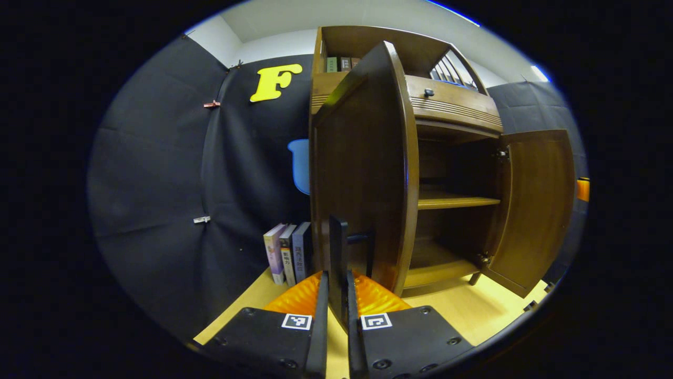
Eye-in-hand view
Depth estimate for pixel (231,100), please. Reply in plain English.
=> Looks like 71.8 centimetres.
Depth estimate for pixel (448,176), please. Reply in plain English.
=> Looks like 66.5 centimetres.
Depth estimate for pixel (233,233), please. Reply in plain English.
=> Looks like 83.1 centimetres.
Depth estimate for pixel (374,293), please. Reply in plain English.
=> Looks like 8.9 centimetres.
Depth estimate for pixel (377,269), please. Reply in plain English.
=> Looks like 14.4 centimetres.
